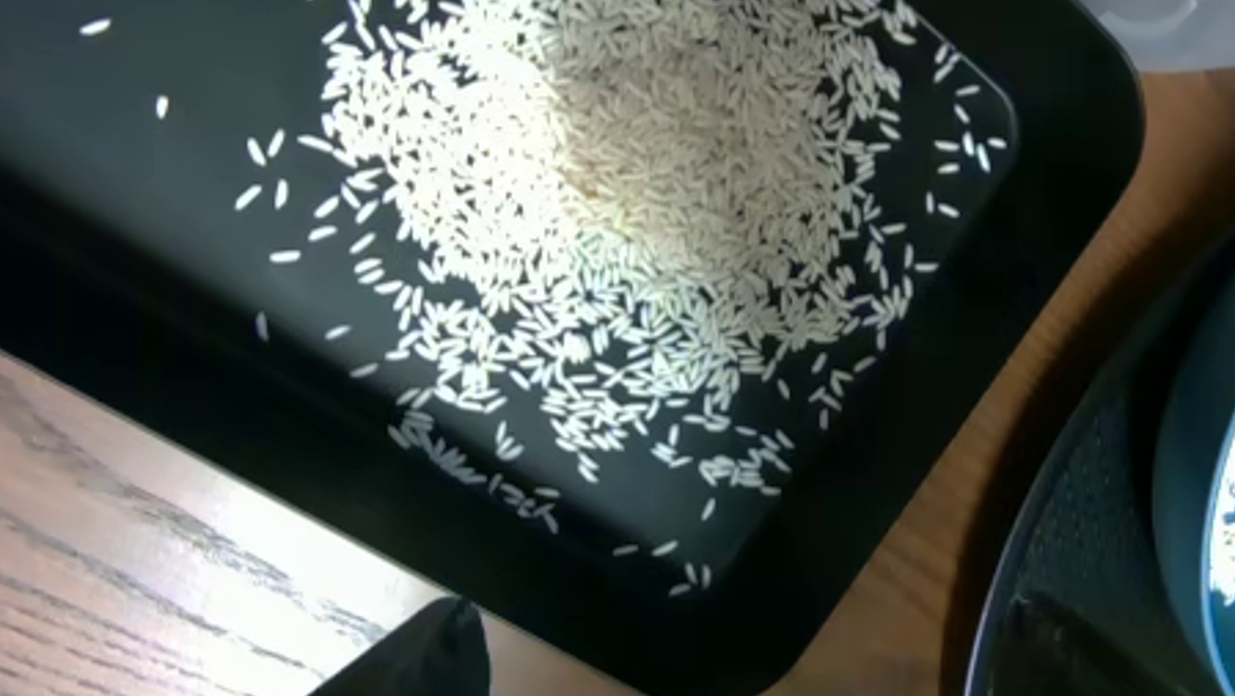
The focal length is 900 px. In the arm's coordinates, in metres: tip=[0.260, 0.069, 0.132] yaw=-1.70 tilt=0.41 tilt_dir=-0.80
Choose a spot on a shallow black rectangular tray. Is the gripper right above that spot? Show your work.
Shallow black rectangular tray: pixel (31, 229)
Going straight down, the gripper lands at: (595, 378)
Offset right in the image ≈ -0.125 m
Offset up in the image ≈ 0.038 m
Image right, in the arm's axes = (cos(yaw), sin(yaw)) = (cos(-1.70), sin(-1.70)) = (-0.129, -0.992)
Image up, in the arm's axes = (-sin(yaw), cos(yaw)) = (0.992, -0.129)
Move = offset right × image right + offset up × image up = -0.125 × (-0.129, -0.992) + 0.038 × (0.992, -0.129) = (0.054, 0.119) m
Goal = tip + move = (0.260, 0.069) + (0.054, 0.119) = (0.314, 0.188) m
Distance to move = √(0.054² + 0.119²) = 0.131 m
Lined up (within 0.02 m)? 0.131 ≥ 0.02, so no
